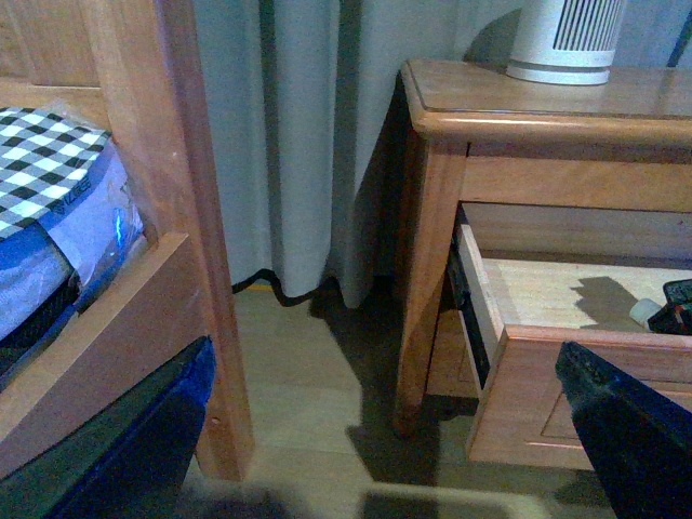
- Can you tell how far the point at [477, 171] is from the camera?
- 41.8 cm
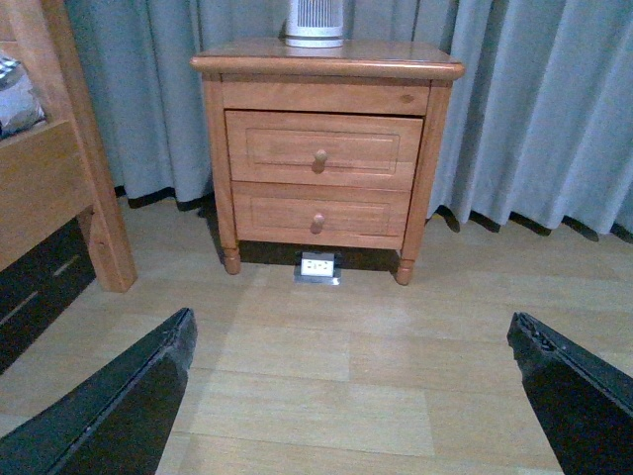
- Can you tell how far the point at [369, 148] is from the camera?
- 76.0 cm
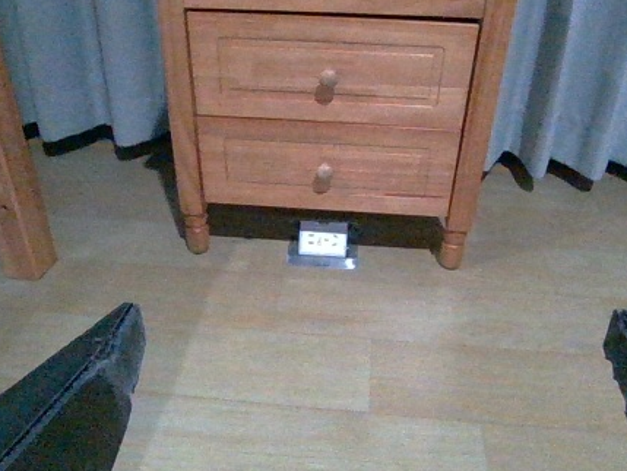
- Can you tell how far the point at [306, 234] is from the camera?
- 96.5 cm
